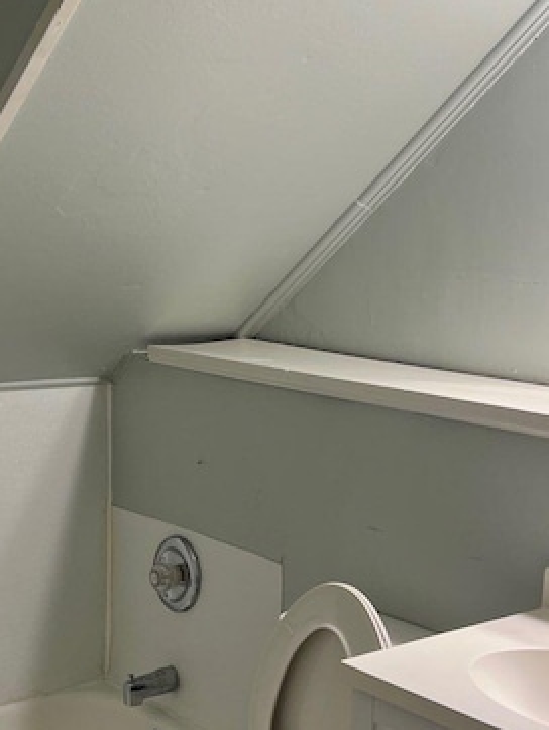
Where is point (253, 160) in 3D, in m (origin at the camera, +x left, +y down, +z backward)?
(0.04, -0.36, -2.34)

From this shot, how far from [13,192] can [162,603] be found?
1059 millimetres

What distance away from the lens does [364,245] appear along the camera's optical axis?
8.46 ft

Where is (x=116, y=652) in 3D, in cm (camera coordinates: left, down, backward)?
(37, 67, -304)

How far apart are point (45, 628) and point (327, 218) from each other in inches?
44.8

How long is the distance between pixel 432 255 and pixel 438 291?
69 mm

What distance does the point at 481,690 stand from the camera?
168 centimetres

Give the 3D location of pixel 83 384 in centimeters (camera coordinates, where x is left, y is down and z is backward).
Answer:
(42, 4, -292)

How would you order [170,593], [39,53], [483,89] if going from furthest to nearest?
[170,593], [483,89], [39,53]

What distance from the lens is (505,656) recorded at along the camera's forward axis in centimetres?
185

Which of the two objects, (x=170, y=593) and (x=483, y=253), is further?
(x=170, y=593)

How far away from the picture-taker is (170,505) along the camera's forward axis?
2.83m

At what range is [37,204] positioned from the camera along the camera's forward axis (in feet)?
7.46

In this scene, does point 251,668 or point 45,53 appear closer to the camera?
point 45,53

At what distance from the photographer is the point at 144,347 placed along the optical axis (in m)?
2.82

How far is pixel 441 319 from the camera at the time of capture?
8.03ft

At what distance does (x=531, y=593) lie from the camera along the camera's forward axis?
2.10 metres

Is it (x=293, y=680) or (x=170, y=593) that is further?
(x=170, y=593)

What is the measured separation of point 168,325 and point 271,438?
37 cm

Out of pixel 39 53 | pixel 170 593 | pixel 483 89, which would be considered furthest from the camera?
pixel 170 593

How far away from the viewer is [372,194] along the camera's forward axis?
254 cm

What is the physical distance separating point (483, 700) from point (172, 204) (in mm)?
1123

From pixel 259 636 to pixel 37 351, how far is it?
75cm
